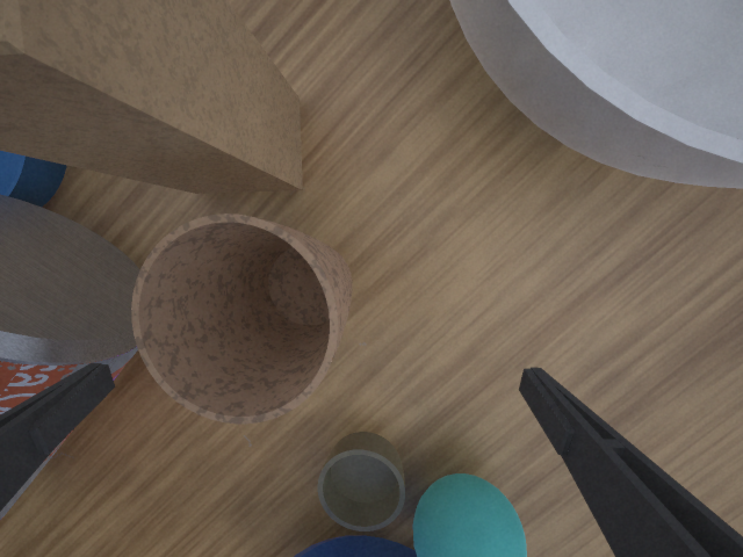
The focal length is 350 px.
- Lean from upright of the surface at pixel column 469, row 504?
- 21 degrees
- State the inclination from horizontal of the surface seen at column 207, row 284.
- 85 degrees
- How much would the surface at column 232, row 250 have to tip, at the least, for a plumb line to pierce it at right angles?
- 85 degrees
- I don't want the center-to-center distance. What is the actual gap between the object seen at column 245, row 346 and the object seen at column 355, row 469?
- 43 mm
